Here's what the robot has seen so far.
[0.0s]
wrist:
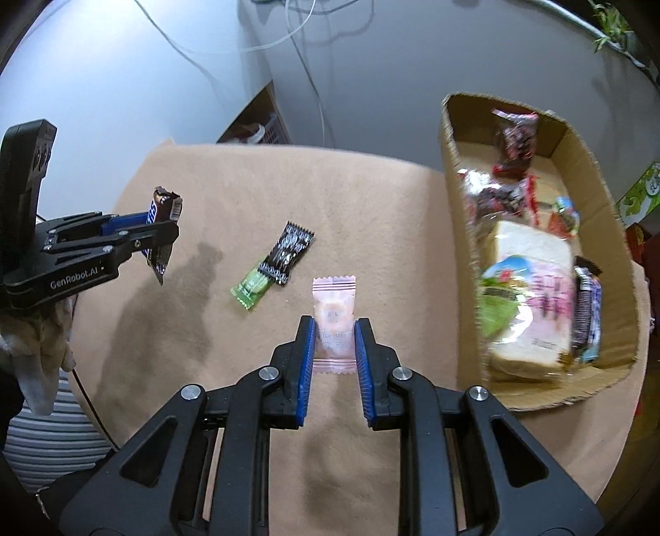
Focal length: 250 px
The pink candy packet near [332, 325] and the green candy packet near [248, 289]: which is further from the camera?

the green candy packet

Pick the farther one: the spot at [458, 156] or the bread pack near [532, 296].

the spot at [458, 156]

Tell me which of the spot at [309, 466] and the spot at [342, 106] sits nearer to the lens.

the spot at [309, 466]

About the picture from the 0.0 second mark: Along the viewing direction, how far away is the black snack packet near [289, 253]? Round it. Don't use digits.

twenty-one centimetres

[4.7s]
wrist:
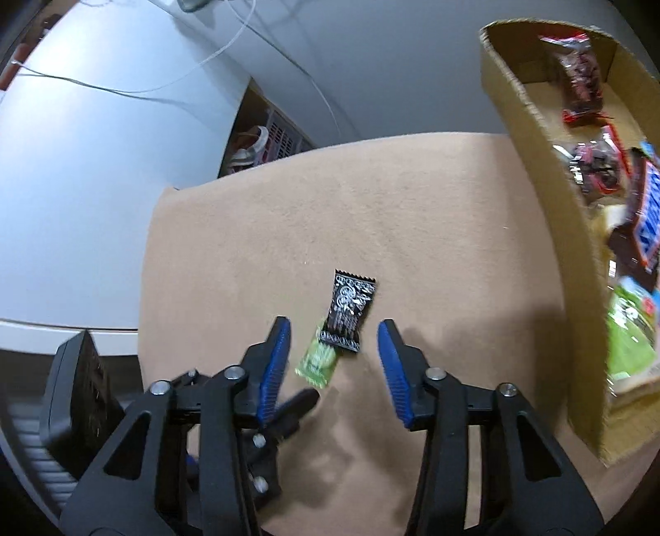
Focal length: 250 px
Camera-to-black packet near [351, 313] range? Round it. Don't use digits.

sixteen centimetres

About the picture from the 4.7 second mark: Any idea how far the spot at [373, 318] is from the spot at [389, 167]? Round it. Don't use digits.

ten centimetres

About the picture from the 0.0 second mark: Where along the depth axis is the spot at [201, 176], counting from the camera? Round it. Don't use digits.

twenty-eight centimetres

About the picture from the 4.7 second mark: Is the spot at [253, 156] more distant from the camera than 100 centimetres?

no

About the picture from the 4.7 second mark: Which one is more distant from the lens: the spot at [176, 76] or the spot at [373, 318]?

the spot at [176, 76]

